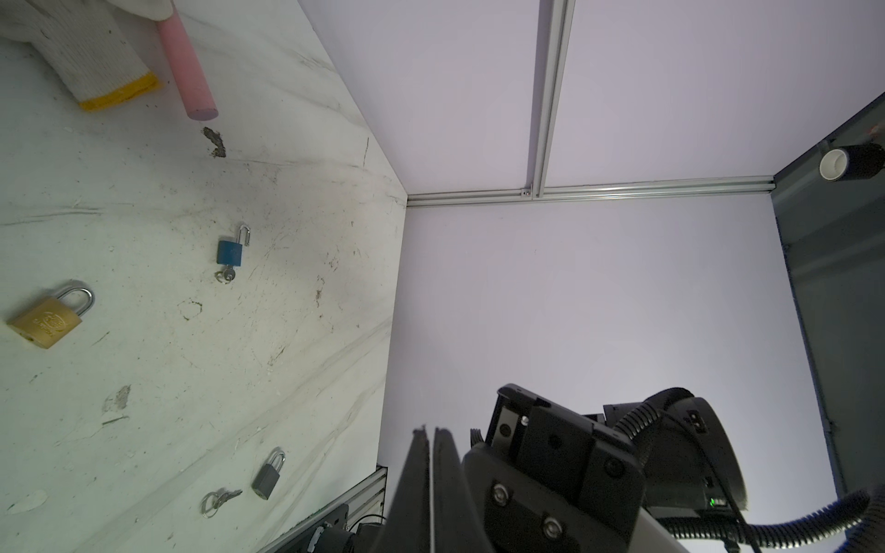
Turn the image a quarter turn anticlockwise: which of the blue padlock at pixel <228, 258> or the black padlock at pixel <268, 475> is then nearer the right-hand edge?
The black padlock.
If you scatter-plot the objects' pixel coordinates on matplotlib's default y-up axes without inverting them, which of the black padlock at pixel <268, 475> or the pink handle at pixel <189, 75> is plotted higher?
The black padlock.
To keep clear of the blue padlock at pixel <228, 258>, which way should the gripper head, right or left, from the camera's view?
Right.
